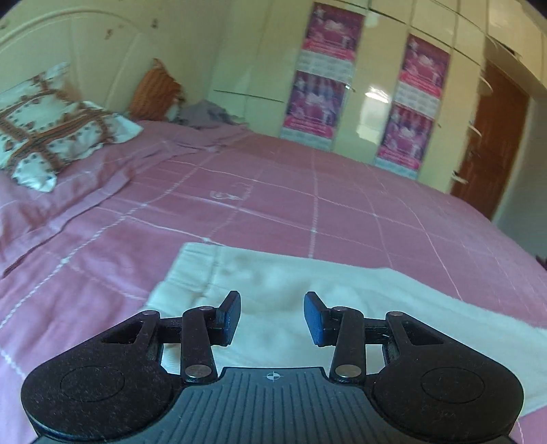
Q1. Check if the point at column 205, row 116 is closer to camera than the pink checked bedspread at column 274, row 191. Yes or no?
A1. no

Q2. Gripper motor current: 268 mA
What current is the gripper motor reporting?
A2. 268 mA

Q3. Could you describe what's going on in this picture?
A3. A black two-fingered gripper reaches over a mauve-pink surface that looks like a made bed, with a crumpled white cloth lying in front of it. Patterned and brownish cushions sit at the far left, and tall cream panels with pink and purple patterned strips stand behind.

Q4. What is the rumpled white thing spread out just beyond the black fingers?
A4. It is a piece of white cloth.

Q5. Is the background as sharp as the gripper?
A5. No, the background is blurrier.

